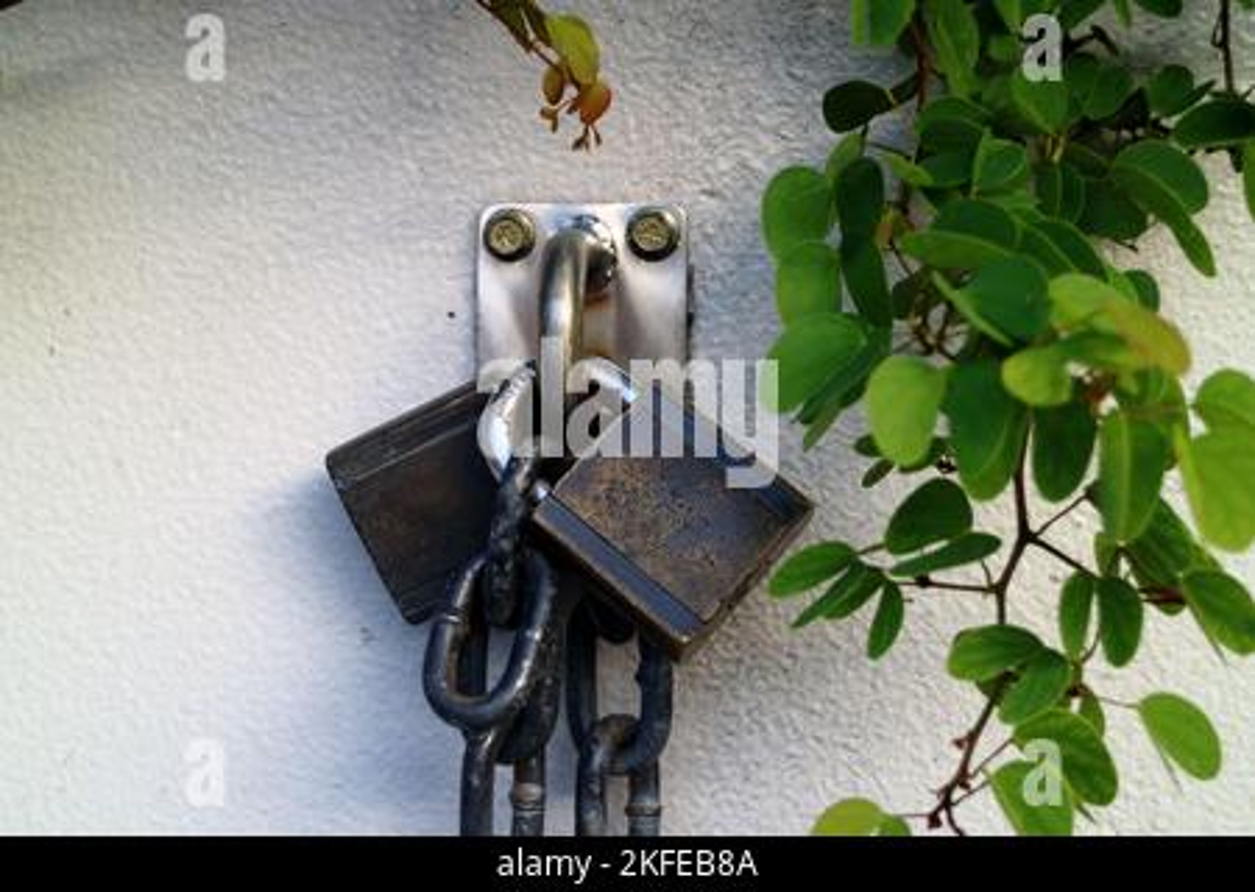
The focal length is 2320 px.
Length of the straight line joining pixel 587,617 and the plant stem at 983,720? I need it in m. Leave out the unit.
0.156

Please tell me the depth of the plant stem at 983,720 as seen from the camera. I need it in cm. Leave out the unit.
66.8

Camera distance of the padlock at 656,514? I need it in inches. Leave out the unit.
28.6

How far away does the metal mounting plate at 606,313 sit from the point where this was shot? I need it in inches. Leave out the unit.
31.4

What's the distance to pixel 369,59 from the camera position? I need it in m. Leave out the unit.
0.812

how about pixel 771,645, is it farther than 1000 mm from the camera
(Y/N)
N

